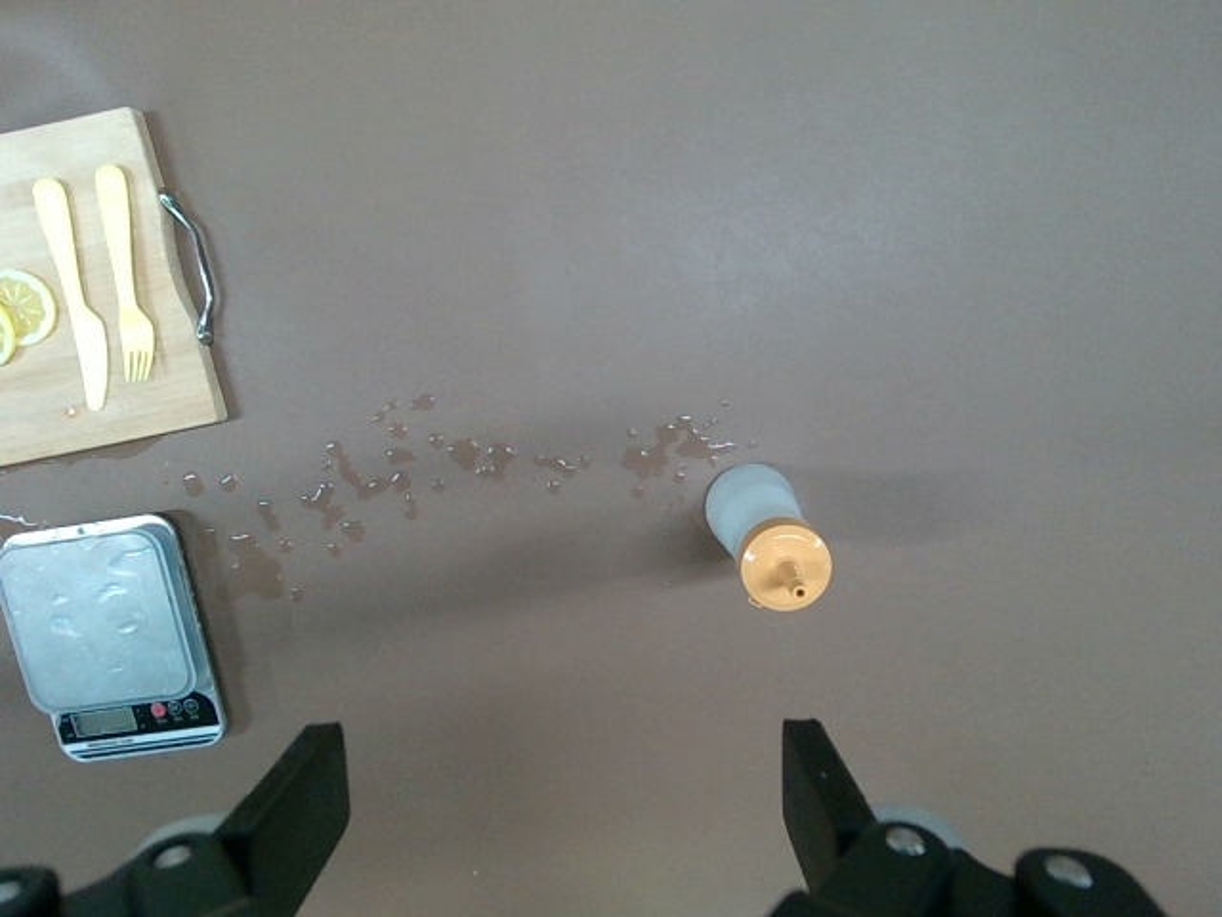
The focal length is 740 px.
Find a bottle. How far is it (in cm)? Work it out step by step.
Pixel: (753, 511)
Endpoints: (734, 556), (803, 518)
Span in the image = sqrt((803 - 734)^2 + (556 - 518)^2) = 79 px
Actual span: about 4.7 cm
Distance = focal length * actual span / span in the image = 740 * 4.7 / 79 = 44.0 cm
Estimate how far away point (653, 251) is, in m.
0.559
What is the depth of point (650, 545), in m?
0.600
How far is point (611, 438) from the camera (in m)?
0.586
